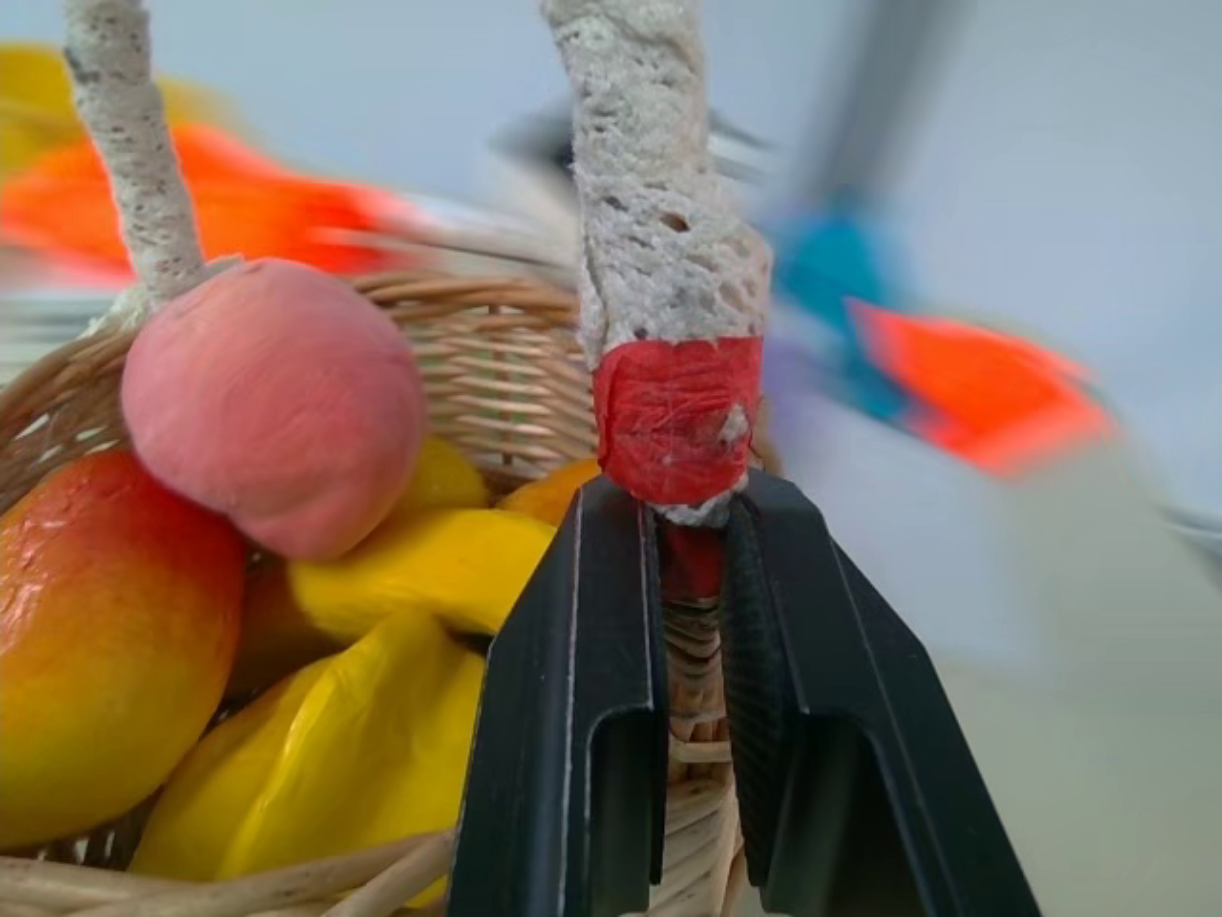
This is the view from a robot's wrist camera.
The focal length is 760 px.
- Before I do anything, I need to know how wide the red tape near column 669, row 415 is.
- 1.6 centimeters
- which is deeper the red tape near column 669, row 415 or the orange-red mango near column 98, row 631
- the orange-red mango
